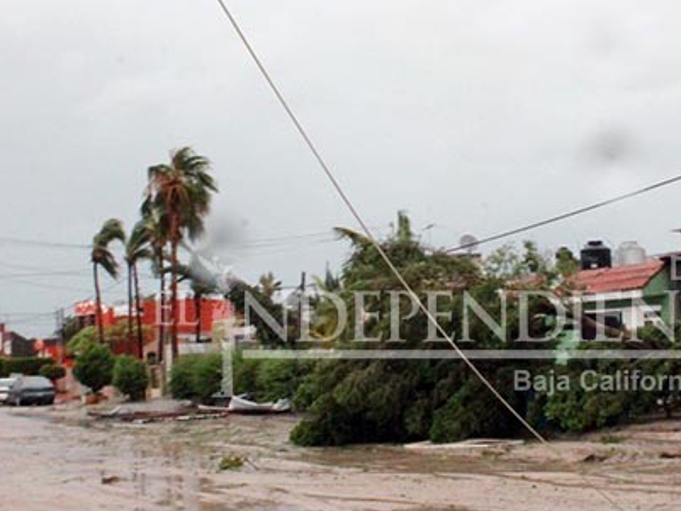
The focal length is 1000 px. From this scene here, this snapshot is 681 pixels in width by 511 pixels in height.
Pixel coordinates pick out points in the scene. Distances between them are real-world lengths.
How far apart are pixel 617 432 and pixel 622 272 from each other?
29.9 feet

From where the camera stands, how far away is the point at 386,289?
2183 cm

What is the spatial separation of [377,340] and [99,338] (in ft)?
122

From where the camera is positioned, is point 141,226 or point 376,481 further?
point 141,226

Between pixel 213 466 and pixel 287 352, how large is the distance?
1641 centimetres

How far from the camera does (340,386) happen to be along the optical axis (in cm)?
2173

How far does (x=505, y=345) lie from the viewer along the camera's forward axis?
2032 centimetres

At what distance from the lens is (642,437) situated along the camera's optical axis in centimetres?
1767

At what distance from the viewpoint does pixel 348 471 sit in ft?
54.5

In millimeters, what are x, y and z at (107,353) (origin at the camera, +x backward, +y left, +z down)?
(-52648, 11854, 5088)

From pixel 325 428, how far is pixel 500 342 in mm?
4637

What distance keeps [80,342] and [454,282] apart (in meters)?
42.7

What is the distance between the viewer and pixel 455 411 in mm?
20265

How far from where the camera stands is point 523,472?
1473 centimetres

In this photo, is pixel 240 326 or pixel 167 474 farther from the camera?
pixel 240 326

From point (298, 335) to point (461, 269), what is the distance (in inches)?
710

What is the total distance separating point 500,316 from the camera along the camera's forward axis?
20.4 metres

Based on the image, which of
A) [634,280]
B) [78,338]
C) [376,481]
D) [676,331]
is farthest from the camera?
[78,338]

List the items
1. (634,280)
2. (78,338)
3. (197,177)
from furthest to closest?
1. (78,338)
2. (197,177)
3. (634,280)

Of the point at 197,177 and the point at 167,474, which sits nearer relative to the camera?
the point at 167,474

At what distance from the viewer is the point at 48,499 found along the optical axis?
47.1 feet

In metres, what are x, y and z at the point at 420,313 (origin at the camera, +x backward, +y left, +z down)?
(-20.86, -1.67, 1.21)

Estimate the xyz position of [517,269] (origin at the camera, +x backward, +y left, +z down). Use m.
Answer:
(-21.29, -3.79, 0.29)
